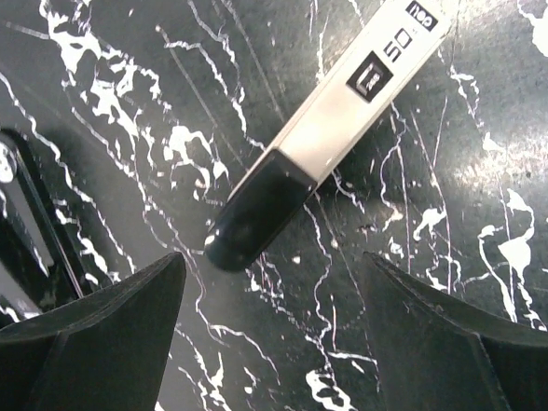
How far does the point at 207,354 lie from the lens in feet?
0.92

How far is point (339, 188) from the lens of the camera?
20.8 cm

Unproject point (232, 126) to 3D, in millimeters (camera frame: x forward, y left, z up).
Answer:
(211, 24, 45)

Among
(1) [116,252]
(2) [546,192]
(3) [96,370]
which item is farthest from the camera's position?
(1) [116,252]

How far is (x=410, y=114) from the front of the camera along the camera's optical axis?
0.18 meters

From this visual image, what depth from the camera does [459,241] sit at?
7.89 inches

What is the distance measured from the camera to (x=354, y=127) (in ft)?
0.49

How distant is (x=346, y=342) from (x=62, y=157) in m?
0.23

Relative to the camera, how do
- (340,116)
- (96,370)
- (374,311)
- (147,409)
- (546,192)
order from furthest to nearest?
(546,192)
(340,116)
(374,311)
(147,409)
(96,370)

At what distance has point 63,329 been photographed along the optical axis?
72 mm

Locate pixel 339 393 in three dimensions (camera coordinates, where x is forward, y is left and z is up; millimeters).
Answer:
(260, -48, -136)

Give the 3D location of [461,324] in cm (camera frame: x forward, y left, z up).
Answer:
(7.7, -4.0, -2.6)

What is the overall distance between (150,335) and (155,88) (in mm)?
155

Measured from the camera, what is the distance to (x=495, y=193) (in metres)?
0.19

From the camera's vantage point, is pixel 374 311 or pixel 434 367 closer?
pixel 434 367

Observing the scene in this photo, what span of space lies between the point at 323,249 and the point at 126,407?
0.15 meters

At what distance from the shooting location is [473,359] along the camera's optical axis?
6.5 cm

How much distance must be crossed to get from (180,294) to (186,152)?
0.11 meters

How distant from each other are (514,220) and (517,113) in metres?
0.06

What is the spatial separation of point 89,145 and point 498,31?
238mm

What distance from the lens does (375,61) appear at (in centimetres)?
14.5

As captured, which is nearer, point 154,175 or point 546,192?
point 546,192

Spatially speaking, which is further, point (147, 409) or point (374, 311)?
point (374, 311)
